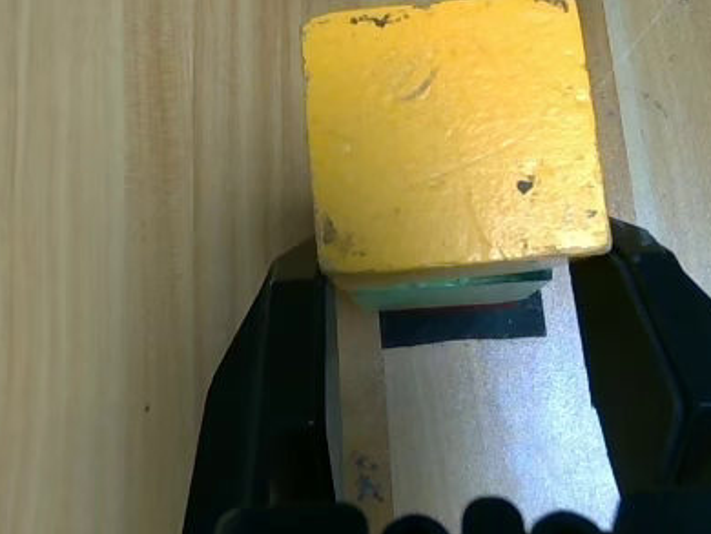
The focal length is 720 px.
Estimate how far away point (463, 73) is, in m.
0.108
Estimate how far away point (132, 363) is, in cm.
22.0
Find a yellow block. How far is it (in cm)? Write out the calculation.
Pixel: (456, 161)
Edges: (310, 153), (595, 126)
Size in pixels = √((595 − 310)² + (153 − 126)²) = 286 px
Actual size ≈ 4.2 cm
Distance from the camera = focal length × actual size ÷ size in pixels = 720 × 4.2 ÷ 286 = 10.6 cm
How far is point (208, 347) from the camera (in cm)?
22.0
